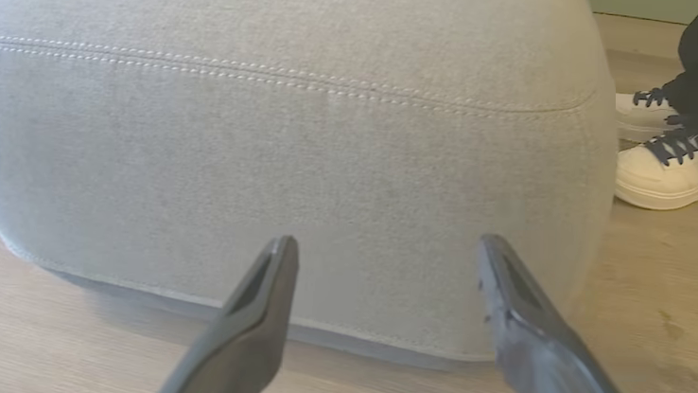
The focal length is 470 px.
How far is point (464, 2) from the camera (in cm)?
34.2
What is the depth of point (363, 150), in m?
0.29
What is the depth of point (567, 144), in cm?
29.4
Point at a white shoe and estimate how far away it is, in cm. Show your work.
Location: (671, 177)
Edges: (671, 131), (686, 204)
Size in pixels = √((686 − 671)² + (204 − 131)²) = 75 px
True size ≈ 12.4 cm
Depth = focal length × true size ÷ size in pixels = 470 × 12.4 ÷ 75 = 77.7 cm
